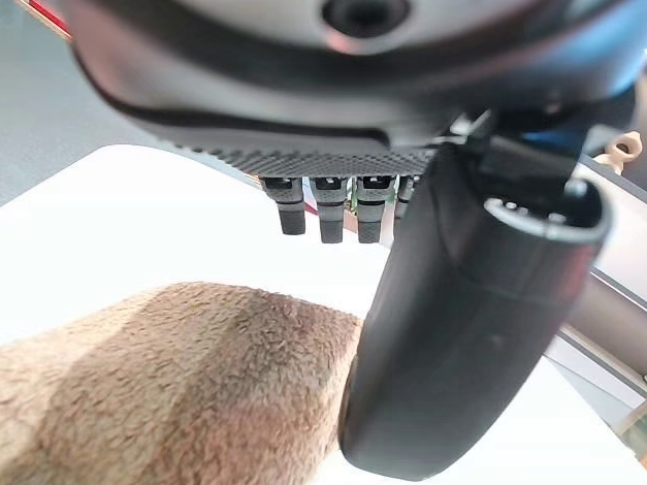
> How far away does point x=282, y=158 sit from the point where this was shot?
0.072 metres
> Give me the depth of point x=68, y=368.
0.104 metres
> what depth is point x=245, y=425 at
0.110 metres
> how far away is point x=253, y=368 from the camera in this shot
0.125 metres
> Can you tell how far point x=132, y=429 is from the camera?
0.097 metres
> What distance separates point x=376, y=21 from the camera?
0.041 metres
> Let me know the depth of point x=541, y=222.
0.045 metres
